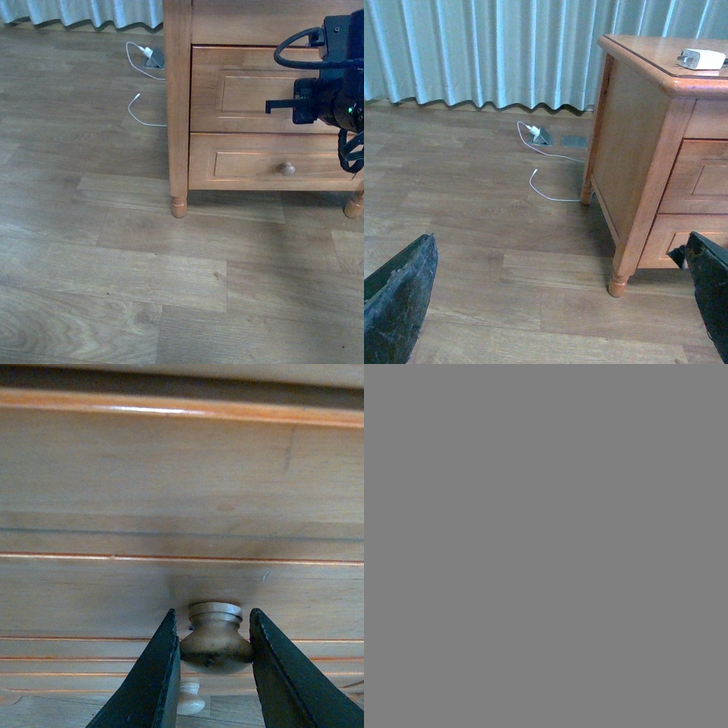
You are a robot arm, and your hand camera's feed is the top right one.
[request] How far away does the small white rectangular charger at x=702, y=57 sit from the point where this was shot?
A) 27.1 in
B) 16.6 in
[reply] B
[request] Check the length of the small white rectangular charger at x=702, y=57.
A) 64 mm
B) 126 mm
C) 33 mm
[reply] A
